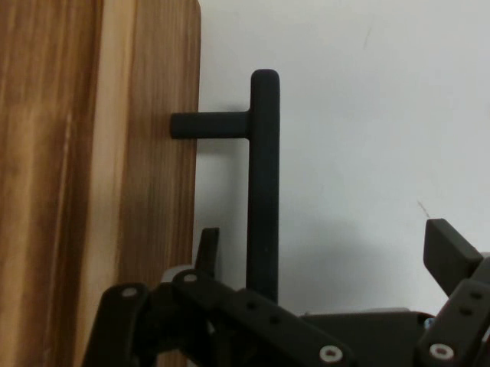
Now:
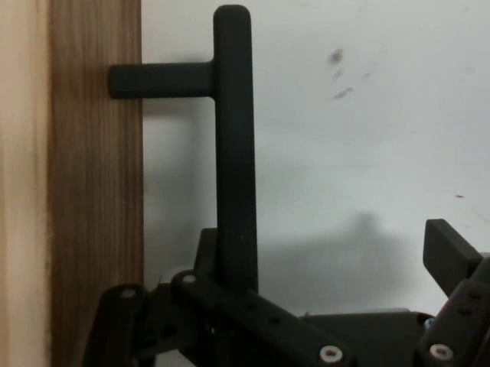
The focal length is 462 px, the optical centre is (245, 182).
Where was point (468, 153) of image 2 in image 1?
out of view
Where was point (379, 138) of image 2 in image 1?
out of view
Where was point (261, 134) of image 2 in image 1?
out of view
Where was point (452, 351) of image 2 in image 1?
on the gripper
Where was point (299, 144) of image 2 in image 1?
out of view
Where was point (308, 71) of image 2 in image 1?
out of view
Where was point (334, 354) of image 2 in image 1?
on the gripper
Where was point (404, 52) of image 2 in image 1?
out of view
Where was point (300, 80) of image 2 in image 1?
out of view
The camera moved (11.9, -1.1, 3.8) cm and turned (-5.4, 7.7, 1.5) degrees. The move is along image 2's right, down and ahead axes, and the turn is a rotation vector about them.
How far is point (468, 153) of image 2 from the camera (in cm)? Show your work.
Match in image 1: out of view, so can't triangulate
Estimated depth ≈ 23.1 cm
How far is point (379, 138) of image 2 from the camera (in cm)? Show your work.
Match in image 1: out of view, so can't triangulate
Estimated depth ≈ 23.5 cm
